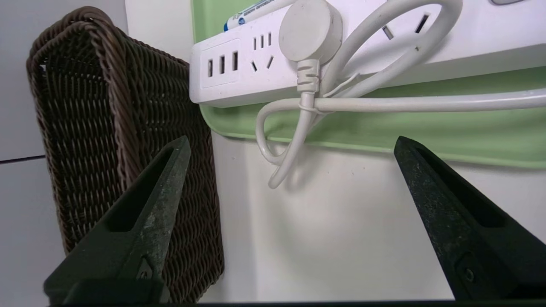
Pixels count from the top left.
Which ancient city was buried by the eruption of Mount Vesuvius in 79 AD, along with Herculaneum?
Pompeii

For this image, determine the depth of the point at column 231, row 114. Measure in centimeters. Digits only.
24.5

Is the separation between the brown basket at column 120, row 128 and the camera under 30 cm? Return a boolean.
True

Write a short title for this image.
Power strip on a green tray

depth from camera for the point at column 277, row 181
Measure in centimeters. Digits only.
17.2

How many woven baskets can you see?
There is one woven basket.

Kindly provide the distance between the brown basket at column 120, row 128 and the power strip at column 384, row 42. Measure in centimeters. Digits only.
16.4

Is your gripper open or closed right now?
Open

